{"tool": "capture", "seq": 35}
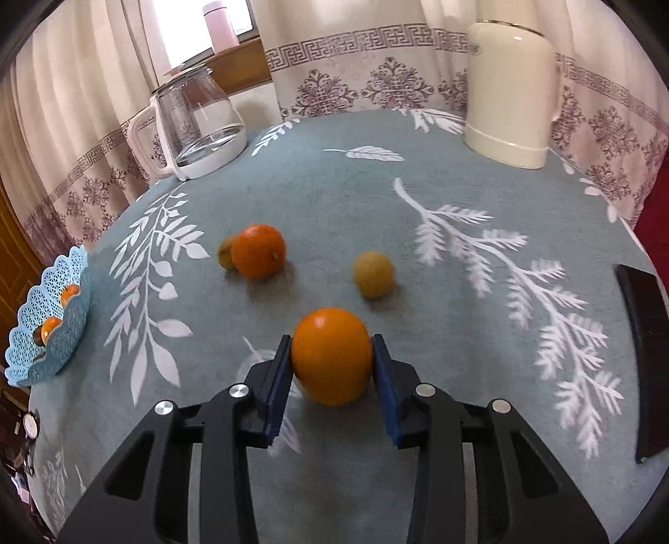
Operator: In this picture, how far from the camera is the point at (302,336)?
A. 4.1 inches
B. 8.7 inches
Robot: A
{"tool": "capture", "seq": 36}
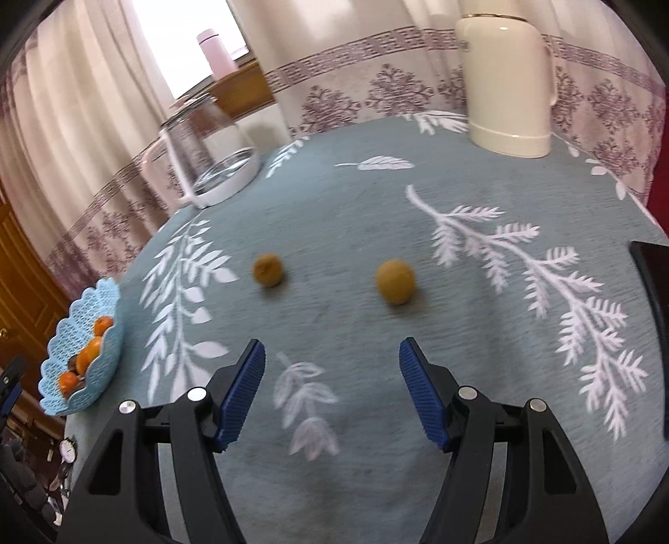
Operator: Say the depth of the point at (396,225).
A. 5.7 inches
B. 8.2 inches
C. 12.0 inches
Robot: B
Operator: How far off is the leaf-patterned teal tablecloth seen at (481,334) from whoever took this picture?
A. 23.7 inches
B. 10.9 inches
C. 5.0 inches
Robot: C
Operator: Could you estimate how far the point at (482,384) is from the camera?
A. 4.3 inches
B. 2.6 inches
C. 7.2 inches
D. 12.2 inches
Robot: A
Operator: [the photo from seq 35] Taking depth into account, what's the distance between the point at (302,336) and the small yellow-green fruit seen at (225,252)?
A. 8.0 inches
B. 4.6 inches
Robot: B
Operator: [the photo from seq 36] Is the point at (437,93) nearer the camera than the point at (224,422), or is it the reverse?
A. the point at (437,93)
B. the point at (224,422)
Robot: B
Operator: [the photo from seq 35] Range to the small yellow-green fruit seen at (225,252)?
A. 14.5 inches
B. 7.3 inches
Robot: B
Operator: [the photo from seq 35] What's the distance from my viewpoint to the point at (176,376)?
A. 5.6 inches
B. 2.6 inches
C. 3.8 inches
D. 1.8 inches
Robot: A
